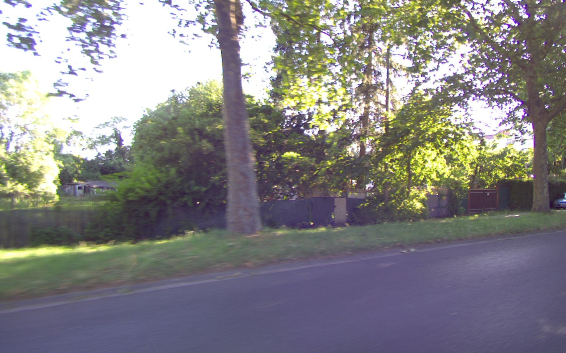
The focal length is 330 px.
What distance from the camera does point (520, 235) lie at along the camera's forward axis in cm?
929

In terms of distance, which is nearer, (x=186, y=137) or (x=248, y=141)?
(x=248, y=141)

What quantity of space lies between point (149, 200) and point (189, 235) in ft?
6.28

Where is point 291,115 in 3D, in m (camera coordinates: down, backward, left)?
(-3.88, -21.63, -0.56)

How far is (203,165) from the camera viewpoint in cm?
1308

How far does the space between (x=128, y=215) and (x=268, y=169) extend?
5.70 meters

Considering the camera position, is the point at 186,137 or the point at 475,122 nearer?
the point at 186,137

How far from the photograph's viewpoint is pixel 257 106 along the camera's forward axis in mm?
16599

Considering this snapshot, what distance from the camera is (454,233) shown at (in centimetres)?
834

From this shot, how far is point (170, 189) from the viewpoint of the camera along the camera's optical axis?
12.0 meters

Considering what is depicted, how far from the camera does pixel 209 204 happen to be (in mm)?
13464

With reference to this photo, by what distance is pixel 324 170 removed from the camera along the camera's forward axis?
1872 centimetres

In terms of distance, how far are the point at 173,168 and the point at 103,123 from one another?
4653 centimetres

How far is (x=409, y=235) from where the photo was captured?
7.67 m

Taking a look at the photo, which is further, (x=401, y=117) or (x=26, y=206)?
(x=401, y=117)

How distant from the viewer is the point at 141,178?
11336 mm

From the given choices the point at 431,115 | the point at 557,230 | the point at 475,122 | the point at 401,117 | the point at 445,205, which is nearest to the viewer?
the point at 557,230

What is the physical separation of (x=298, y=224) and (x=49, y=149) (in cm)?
3175

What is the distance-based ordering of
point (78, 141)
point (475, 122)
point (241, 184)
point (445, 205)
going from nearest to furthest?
point (241, 184), point (475, 122), point (445, 205), point (78, 141)

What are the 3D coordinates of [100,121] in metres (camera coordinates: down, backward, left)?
(-8.06, -50.35, 27.96)

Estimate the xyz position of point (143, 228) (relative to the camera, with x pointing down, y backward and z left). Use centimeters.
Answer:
(189, -1251, 530)

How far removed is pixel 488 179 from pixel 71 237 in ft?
90.8

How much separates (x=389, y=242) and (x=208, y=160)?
8.38 m
